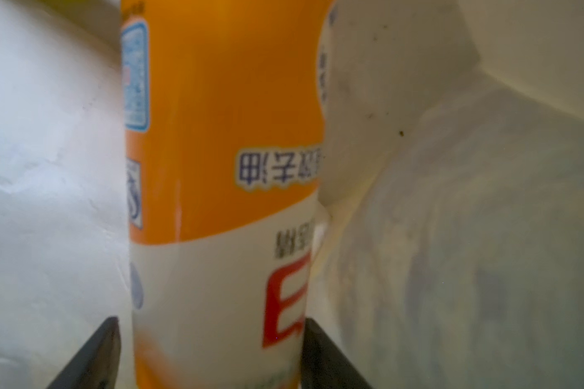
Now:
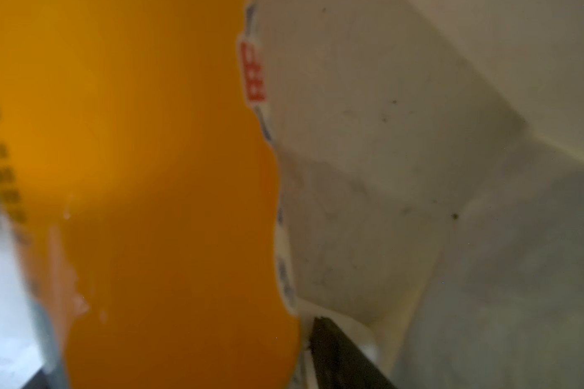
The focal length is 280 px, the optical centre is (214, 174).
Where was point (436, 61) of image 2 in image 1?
out of view
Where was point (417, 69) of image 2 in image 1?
out of view
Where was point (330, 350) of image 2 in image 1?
on the gripper
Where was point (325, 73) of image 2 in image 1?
out of view
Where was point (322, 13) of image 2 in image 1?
out of view
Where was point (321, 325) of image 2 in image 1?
on the gripper
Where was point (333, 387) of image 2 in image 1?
on the gripper
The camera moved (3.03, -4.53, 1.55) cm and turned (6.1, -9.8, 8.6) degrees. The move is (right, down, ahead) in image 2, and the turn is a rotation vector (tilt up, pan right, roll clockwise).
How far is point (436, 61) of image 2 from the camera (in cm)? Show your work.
Match in image 1: out of view, so can't triangulate
Depth ≈ 8.8 cm
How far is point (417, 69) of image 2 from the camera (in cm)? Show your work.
Match in image 1: out of view, so can't triangulate
Depth ≈ 8.8 cm
